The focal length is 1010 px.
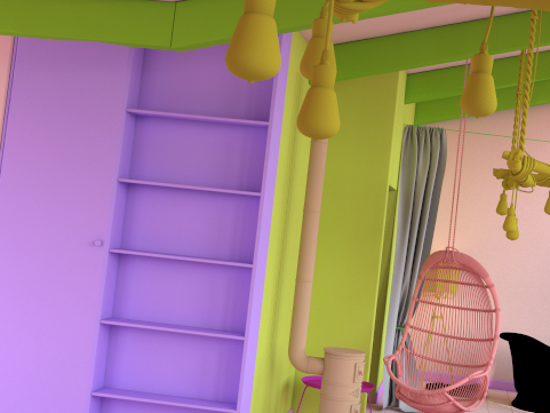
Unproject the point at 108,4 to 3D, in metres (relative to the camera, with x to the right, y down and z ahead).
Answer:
(-0.99, -1.20, 6.08)

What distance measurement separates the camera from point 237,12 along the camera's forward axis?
234 inches

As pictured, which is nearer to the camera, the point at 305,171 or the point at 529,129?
the point at 305,171

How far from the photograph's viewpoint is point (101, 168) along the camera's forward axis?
22.6 feet

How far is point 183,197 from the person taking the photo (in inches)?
277

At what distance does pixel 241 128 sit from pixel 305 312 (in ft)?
4.72

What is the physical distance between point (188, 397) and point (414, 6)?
3050mm

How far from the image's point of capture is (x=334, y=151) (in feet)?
28.9

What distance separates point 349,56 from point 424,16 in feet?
2.54

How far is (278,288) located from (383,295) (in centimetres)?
272

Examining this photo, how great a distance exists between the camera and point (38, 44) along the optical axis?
6.98m

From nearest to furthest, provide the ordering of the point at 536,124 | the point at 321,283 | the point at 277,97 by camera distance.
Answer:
1. the point at 277,97
2. the point at 321,283
3. the point at 536,124

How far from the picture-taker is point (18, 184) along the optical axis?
22.9ft

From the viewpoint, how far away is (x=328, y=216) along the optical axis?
8815 mm

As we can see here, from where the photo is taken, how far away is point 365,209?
28.7 feet

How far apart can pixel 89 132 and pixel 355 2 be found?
170 inches

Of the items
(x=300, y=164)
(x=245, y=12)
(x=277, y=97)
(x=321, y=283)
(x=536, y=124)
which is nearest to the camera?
(x=245, y=12)

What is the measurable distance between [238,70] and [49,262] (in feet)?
17.5

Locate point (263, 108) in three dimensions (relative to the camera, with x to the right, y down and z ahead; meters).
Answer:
(-0.08, -0.67, 6.95)

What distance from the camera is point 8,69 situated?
7.04m

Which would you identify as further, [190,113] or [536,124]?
[536,124]

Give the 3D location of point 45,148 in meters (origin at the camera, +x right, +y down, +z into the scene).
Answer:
(-1.53, -0.40, 6.95)

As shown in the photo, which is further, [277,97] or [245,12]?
[277,97]
